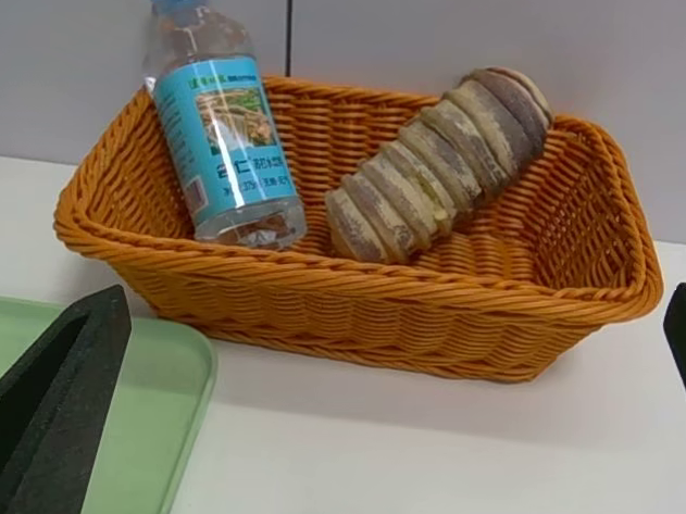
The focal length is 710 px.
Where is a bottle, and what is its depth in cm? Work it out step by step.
Location: (204, 87)
Opposite edges: (162, 124), (265, 91)
Apparent size = √((265 − 162)² + (124 − 91)²) = 108 px
True size ≈ 6.1 cm
Depth = focal length × true size ÷ apparent size = 710 × 6.1 ÷ 108 = 40.1 cm
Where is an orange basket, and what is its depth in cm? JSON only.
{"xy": [384, 308], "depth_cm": 34.2}
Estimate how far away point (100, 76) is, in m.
0.479
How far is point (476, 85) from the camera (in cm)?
41.3
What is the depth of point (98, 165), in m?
0.365
